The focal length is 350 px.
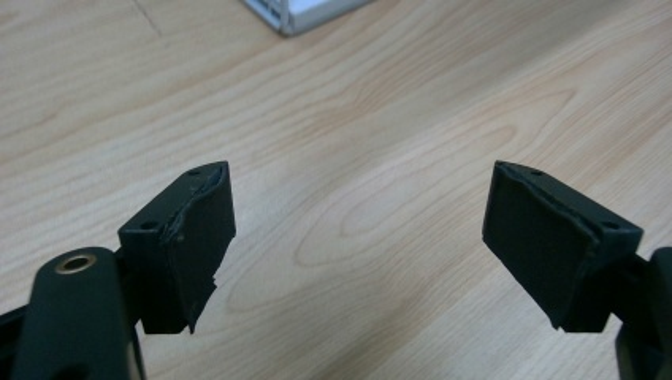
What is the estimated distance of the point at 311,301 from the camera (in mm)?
128

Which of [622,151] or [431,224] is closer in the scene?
[431,224]

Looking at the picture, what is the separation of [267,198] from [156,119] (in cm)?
7.3

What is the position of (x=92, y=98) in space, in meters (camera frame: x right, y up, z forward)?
(-0.125, 0.047, 0.174)

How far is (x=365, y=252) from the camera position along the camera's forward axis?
0.139m

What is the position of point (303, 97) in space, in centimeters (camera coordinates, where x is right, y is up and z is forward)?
(-1.7, 4.9, 18.0)

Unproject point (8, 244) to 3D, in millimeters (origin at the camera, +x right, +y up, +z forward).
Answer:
(-130, -22, 135)

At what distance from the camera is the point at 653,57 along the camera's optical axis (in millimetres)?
209

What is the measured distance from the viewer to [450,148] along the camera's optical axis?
16.7 centimetres

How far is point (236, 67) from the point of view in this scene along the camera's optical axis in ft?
0.622

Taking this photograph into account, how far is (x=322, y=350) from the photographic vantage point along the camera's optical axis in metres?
0.120

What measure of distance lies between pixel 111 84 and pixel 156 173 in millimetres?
66

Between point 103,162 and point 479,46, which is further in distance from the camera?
point 479,46

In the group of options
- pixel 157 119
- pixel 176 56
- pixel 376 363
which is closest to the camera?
pixel 376 363

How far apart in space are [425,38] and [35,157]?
21.3cm

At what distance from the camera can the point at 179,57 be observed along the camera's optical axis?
0.192m

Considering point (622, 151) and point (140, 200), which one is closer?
point (140, 200)

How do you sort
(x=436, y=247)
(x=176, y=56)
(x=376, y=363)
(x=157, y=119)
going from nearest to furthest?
(x=376, y=363) < (x=436, y=247) < (x=157, y=119) < (x=176, y=56)

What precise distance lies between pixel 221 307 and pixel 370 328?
0.180ft

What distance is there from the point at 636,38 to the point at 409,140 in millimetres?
179

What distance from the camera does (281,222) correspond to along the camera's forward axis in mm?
144

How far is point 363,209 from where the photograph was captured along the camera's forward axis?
149 mm

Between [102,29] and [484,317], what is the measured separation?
0.824ft
